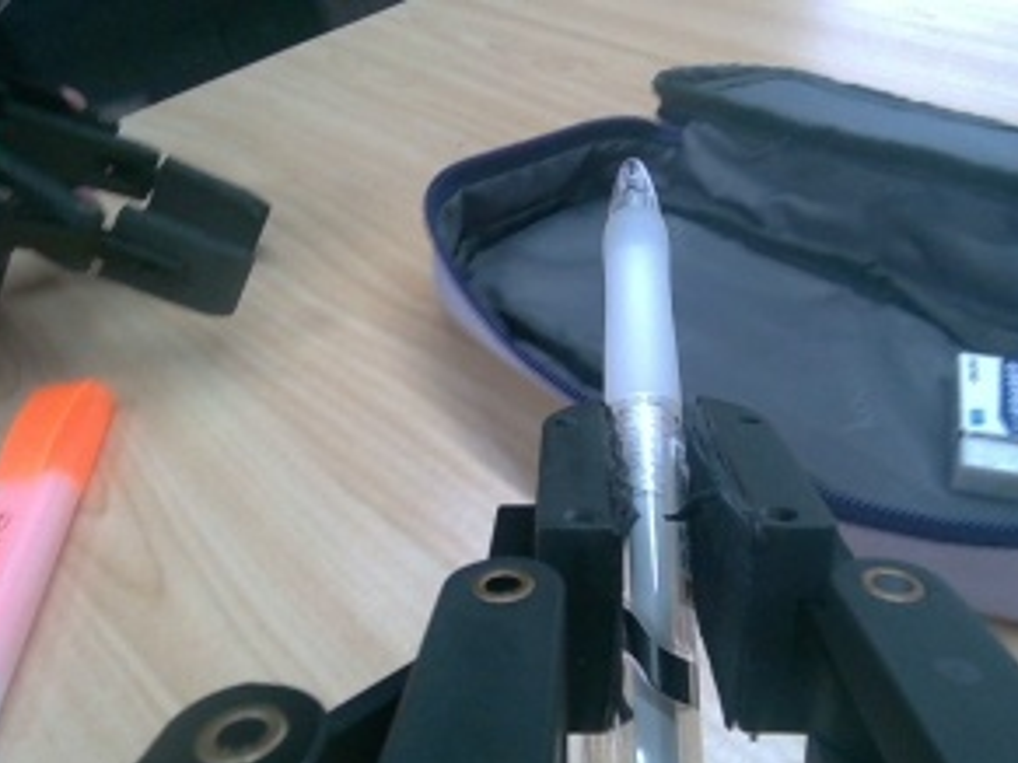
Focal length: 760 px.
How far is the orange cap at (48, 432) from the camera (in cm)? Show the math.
Real size ~ 2.5 cm
Edges: (15, 420), (97, 450)
Apparent size = sqrt((97 - 15)**2 + (450 - 420)**2) = 87 px
Distance from the camera = focal length * real size / apparent size = 760 * 2.5 / 87 = 21.8 cm
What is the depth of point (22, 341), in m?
0.281
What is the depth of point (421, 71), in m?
0.416
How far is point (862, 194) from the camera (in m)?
0.259
